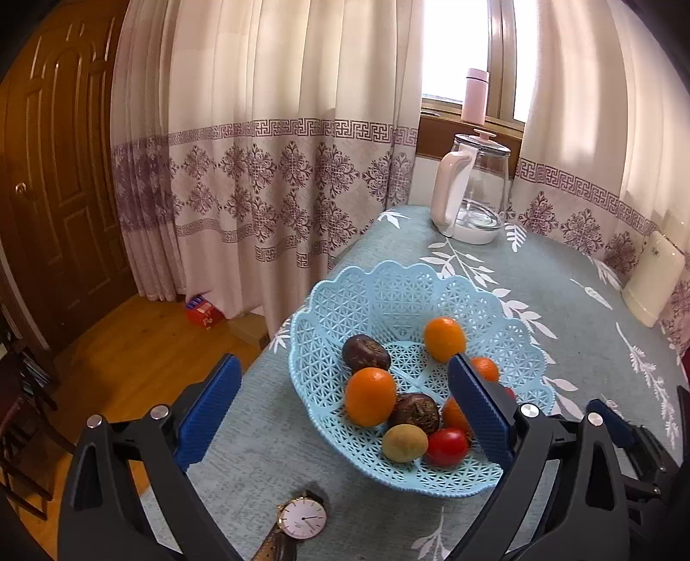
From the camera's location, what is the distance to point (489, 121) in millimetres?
564

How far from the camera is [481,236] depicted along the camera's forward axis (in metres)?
0.437

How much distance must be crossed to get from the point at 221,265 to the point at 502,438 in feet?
3.820

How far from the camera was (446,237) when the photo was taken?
0.459 meters

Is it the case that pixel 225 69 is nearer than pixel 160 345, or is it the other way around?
pixel 225 69

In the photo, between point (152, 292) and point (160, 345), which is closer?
point (160, 345)

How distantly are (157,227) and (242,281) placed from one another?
1.832ft

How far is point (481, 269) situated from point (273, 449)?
1.201ft

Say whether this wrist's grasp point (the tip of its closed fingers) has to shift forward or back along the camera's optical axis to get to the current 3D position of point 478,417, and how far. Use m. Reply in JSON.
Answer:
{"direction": "back", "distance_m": 0.053}

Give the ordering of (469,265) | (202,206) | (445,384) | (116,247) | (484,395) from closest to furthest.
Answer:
(484,395) → (445,384) → (469,265) → (202,206) → (116,247)

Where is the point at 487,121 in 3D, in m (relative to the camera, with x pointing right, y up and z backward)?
(0.411, 0.456, -0.566)

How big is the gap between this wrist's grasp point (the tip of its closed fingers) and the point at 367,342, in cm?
8.1

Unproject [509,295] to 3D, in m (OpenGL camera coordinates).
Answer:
(0.236, -0.018, -0.321)

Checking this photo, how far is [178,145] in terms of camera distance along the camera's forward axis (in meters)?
0.793

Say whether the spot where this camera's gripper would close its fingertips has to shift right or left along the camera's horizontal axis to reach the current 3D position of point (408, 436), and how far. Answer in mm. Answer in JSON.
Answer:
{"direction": "right", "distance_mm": 40}

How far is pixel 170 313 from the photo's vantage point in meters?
1.211

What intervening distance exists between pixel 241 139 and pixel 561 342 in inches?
39.13

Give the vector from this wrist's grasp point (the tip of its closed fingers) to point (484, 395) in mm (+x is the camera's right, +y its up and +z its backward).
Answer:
(49, -4, 54)

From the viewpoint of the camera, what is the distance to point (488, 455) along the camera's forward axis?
0.064 m

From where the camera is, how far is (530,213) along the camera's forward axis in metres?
0.524

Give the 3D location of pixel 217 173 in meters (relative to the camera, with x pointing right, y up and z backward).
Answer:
(-0.442, 0.386, -0.805)

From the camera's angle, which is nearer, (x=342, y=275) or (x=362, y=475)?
(x=362, y=475)

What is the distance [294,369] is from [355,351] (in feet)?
0.199

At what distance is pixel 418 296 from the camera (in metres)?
0.265

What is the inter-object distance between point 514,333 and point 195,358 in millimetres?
1186

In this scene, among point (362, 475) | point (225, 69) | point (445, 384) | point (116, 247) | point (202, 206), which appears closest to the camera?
point (362, 475)

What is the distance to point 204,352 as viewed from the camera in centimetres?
105.5
